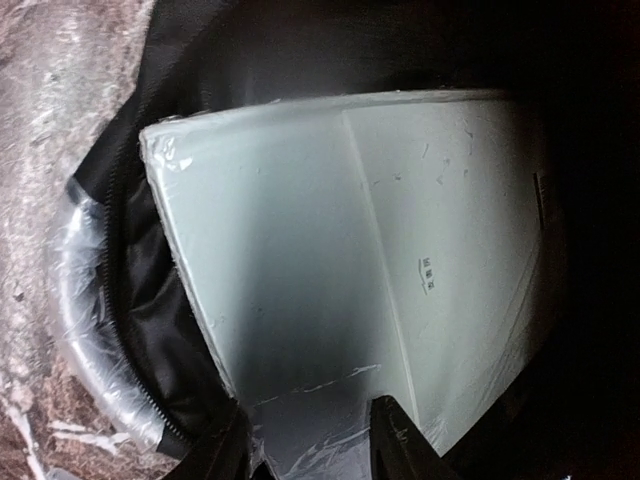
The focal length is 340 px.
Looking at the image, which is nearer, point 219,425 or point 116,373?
point 219,425

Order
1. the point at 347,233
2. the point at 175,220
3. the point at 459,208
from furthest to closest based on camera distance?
the point at 459,208 → the point at 347,233 → the point at 175,220

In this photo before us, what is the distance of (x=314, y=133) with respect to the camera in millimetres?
91

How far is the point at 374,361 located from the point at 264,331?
0.133 ft

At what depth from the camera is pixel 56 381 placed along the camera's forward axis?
10.3 cm

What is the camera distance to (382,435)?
79 mm

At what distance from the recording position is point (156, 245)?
105 mm

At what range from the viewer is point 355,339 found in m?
0.101

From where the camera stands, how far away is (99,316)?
0.100m

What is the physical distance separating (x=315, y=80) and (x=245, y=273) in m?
0.085

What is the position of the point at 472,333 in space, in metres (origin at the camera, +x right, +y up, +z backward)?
(0.069, -0.040, -0.132)

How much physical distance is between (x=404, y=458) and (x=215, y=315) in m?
0.055

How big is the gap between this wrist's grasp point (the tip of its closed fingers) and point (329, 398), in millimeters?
8

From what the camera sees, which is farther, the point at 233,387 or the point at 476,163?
the point at 476,163

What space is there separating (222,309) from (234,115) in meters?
0.048

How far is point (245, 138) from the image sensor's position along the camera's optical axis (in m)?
0.082

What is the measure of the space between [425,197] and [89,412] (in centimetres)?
15.7

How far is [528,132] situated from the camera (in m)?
0.154

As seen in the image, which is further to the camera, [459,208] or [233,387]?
[459,208]

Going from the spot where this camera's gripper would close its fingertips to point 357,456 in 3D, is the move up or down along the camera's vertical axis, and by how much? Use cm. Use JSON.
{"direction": "down", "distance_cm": 2.6}

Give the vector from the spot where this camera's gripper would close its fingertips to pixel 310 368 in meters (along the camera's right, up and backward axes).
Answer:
(0.000, 0.015, 0.000)

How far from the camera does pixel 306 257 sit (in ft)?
0.301

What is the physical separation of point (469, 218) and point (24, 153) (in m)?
0.173

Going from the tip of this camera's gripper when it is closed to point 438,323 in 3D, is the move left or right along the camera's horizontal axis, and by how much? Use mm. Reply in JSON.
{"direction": "right", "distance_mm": 47}

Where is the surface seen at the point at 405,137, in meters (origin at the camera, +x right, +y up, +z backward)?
(0.031, 0.034, -0.107)

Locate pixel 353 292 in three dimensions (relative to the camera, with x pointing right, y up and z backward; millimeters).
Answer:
(13, -15, -100)

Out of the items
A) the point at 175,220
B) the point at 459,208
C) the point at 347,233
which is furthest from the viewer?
the point at 459,208
